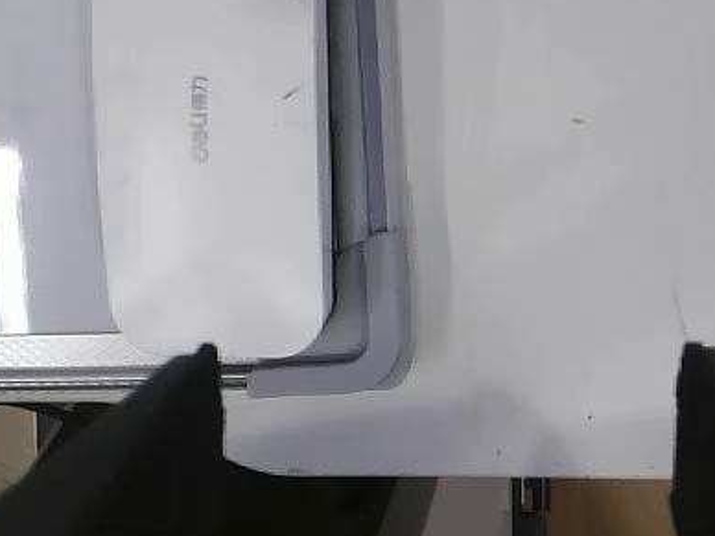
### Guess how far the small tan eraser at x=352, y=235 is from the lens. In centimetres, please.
not visible

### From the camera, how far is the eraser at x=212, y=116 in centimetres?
24.7 cm

